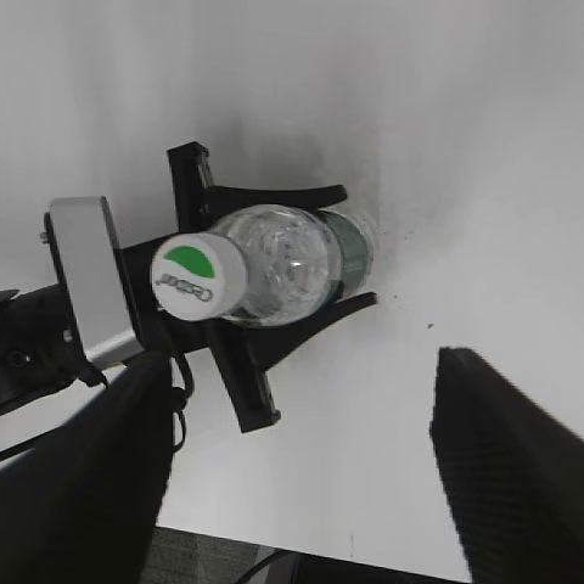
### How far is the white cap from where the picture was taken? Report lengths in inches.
8.2 in.

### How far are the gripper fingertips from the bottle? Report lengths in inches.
5.4 in.

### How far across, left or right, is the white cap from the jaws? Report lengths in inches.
Left: 1.4 in.

